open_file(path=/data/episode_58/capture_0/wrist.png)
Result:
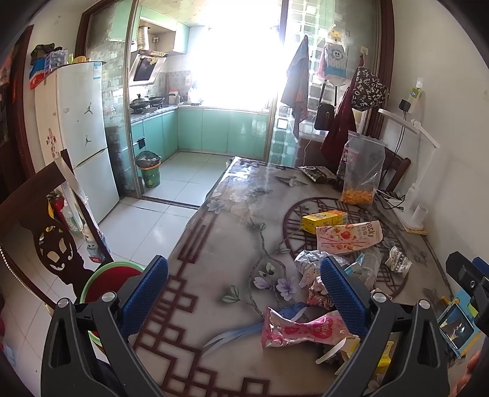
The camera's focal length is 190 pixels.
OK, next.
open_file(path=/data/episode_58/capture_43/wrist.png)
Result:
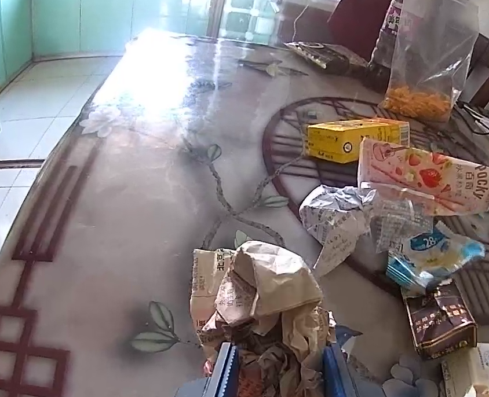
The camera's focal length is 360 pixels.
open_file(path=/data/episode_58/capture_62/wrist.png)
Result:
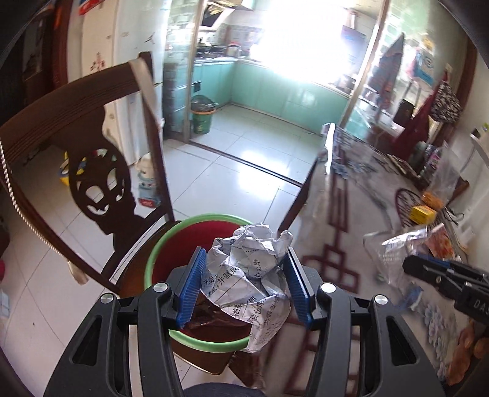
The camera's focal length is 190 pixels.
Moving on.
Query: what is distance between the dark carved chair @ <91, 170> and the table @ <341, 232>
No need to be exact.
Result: About 513 mm.
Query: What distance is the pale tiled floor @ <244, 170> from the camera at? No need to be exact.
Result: Roughly 1578 mm from the viewpoint.
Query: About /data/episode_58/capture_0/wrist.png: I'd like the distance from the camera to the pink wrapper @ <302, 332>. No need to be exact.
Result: Roughly 246 mm.
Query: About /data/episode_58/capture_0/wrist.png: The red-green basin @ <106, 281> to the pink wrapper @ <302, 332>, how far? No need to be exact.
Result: 507 mm
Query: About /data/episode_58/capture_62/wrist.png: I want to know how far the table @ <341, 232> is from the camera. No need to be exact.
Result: It's 298 mm away.
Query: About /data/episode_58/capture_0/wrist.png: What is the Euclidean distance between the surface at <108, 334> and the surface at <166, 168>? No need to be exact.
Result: Somewhere around 2616 mm.
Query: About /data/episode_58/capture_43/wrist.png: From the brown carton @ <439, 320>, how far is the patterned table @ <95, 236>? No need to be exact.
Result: Best guess: 284 mm.
